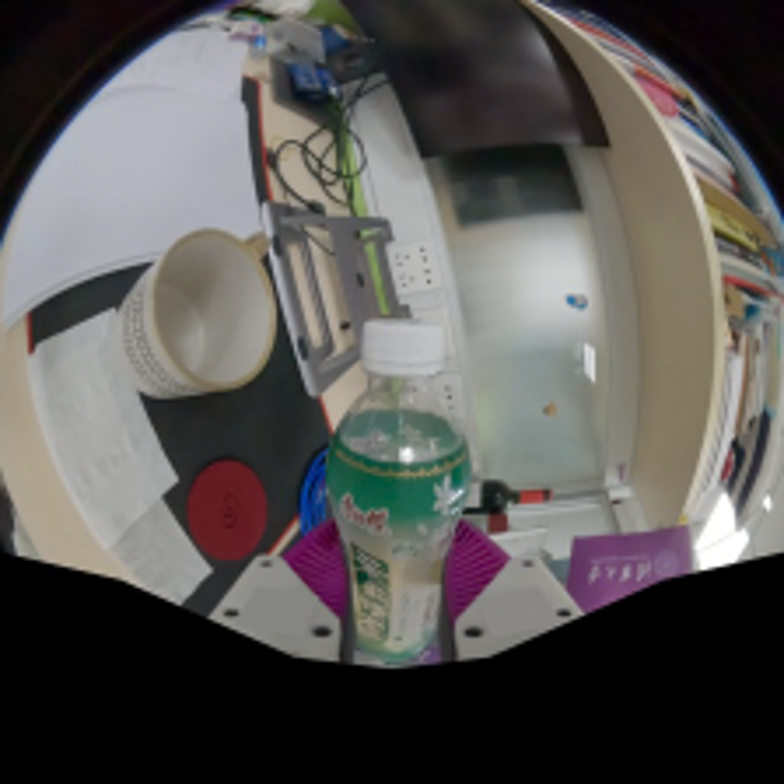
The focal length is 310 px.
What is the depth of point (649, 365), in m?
0.36
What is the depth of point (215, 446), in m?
0.21
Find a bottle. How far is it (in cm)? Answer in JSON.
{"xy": [397, 470], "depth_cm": 9.0}
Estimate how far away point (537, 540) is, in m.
0.38
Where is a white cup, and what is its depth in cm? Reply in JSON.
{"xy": [201, 320], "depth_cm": 19.1}
